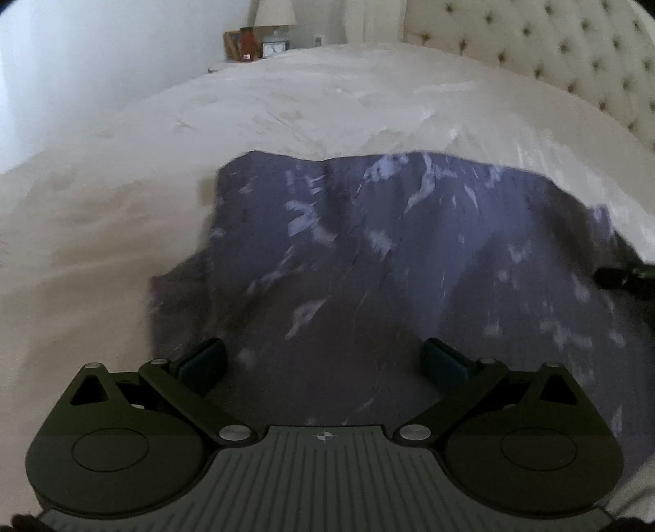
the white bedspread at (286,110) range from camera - 343 millimeters
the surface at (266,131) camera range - 295 millimeters
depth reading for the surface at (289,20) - 1022 millimeters
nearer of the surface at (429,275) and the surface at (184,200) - The surface at (429,275)
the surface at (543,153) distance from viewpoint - 384 millimeters
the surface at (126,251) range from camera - 170 millimeters
